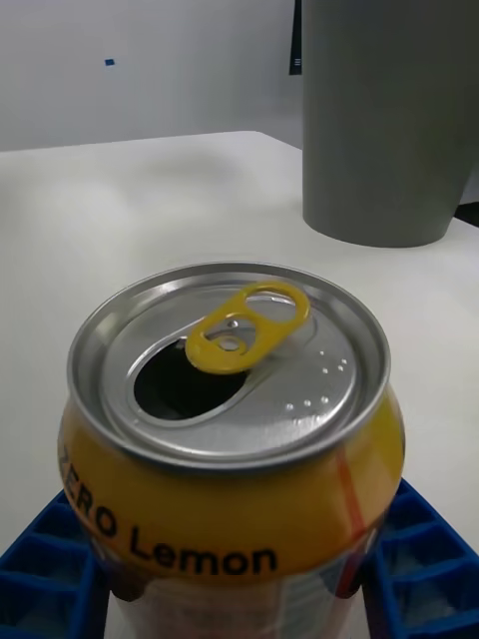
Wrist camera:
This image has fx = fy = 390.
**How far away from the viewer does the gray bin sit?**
About 30.7 cm from the camera.

